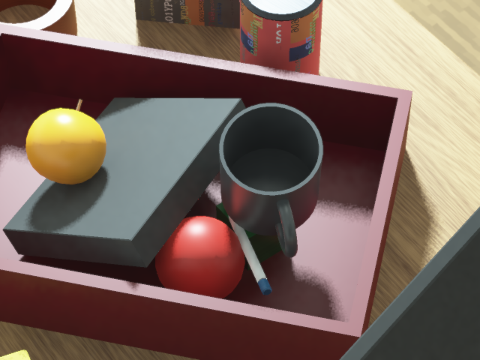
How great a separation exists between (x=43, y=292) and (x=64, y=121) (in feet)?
0.462

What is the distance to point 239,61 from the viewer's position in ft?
4.610

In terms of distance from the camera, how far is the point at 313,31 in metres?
1.317

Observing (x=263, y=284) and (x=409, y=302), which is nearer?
(x=409, y=302)

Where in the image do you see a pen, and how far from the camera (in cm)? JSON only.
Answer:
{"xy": [251, 258], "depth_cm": 118.2}

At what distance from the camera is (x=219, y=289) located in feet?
3.881

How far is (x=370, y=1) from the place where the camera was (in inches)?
57.34

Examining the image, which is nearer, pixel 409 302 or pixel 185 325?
pixel 409 302

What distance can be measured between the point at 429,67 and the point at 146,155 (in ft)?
1.038

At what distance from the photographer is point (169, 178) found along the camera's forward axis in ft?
3.913

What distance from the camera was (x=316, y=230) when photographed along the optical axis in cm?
127.2

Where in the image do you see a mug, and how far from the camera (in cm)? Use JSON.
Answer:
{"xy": [271, 164], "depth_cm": 123.2}

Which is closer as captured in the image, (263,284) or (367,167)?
(263,284)

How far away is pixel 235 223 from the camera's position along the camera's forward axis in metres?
1.213

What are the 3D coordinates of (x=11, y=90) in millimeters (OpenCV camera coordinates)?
(-212, -83, 1378)

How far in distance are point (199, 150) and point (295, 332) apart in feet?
0.581

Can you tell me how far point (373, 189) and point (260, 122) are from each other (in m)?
0.155

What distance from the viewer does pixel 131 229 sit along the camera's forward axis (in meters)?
1.156

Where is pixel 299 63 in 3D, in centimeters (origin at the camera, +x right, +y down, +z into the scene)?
(5.4, -10.5, 133.6)
